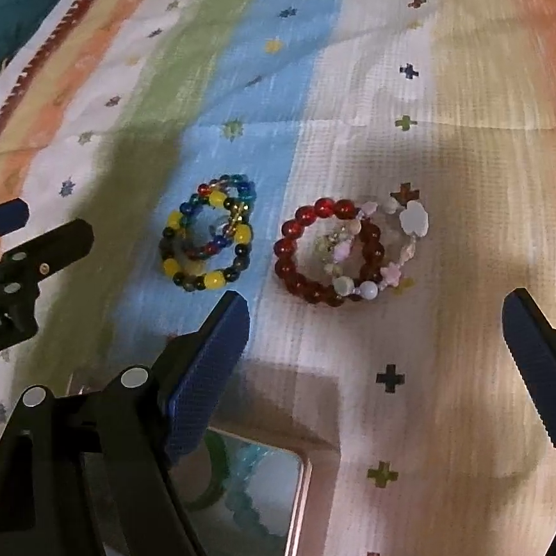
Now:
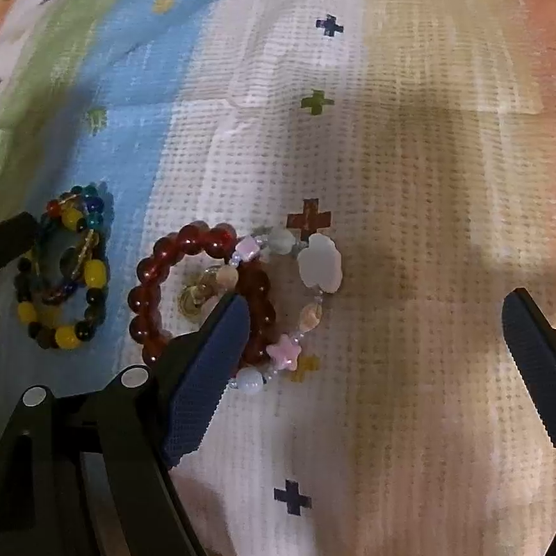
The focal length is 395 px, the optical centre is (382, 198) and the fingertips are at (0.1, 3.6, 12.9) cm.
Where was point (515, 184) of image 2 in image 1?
[537, 172]
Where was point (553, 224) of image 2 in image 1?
out of view
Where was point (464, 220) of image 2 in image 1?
[504, 192]
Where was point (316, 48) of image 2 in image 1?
[401, 86]
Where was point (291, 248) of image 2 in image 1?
[395, 210]
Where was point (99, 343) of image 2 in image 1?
[243, 282]
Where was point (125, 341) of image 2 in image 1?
[267, 279]
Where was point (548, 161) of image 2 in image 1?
out of view
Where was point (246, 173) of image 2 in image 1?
[360, 166]
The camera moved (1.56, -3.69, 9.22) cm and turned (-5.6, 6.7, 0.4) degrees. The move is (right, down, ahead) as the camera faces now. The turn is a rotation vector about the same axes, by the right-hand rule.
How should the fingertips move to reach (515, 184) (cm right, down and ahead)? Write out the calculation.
In image 1: (537, 172)
Lens distortion: small
Without the rotation = (537, 172) rotated by (5.6, -6.7, -0.4) degrees = (487, 134)
Disparity in y = 134 − 184 = -50 px
Pixels from centre = 134 − 198 = -64 px
Depth = (focal length × move down − pixels from centre × move ahead) / disparity = (395 × (-3.69) − (-64) × 9.22) / (-50) = (-1457.55 − (-590.08)) / (-50) = -867.47 / (-50) = 17.3 cm
Right of the camera ≈ 6.1 cm
Down from the camera ≈ -0.6 cm
Offset = (right, down, depth) − fingertips = (6.1, -0.6, 17.3) − (0.1, 3.6, 12.9) = (6.0, -4.2, 4.4) cm
Between the fingers? no
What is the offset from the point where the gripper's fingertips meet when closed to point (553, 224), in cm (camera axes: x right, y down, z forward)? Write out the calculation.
In image 1: out of view, so can't triangulate
Depth ≈ 16.5 cm
Right of the camera ≈ 7.7 cm
Down from the camera ≈ 1.2 cm
Offset = (right, down, depth) − fingertips = (7.7, 1.2, 16.5) − (0.1, 3.6, 12.9) = (7.6, -2.4, 3.6) cm
Between the fingers? no
